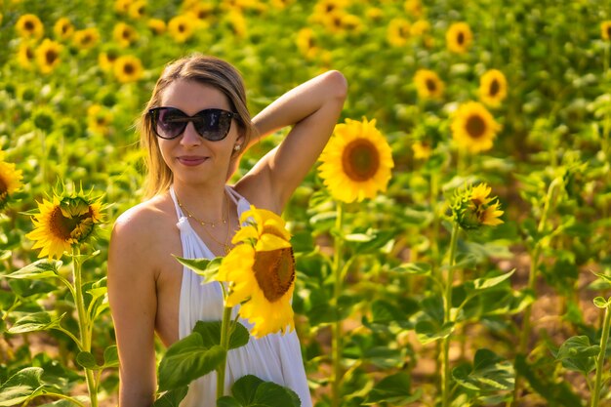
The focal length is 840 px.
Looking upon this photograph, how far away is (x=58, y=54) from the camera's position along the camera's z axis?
3848 mm

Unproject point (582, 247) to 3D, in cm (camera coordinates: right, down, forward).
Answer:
(101, 16, 307)

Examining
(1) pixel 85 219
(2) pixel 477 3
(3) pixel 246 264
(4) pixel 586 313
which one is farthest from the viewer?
(2) pixel 477 3

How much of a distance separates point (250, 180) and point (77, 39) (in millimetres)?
2652

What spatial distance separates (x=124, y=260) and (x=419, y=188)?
5.56 feet

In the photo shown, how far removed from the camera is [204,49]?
15.0 ft

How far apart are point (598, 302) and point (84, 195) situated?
3.27 feet

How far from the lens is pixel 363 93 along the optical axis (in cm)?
474

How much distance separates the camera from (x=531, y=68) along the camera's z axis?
452 cm

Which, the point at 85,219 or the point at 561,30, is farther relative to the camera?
the point at 561,30

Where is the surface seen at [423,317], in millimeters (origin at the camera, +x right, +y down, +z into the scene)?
(311, 302, 2227)

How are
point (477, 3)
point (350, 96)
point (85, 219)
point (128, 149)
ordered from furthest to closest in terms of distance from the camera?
point (477, 3), point (350, 96), point (128, 149), point (85, 219)

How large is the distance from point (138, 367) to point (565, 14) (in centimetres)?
411

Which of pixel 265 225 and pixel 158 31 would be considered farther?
pixel 158 31

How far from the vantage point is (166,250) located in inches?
58.2

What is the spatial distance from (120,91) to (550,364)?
2.51 m

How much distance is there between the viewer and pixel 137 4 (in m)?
4.82

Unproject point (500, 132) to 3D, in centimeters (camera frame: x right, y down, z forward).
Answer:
(99, -36, 430)

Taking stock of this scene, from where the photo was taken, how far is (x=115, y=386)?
7.43 feet

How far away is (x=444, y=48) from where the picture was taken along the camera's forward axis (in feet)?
16.5

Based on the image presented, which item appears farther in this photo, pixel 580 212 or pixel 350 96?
pixel 350 96

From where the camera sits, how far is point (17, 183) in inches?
70.9

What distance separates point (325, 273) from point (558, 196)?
0.70m
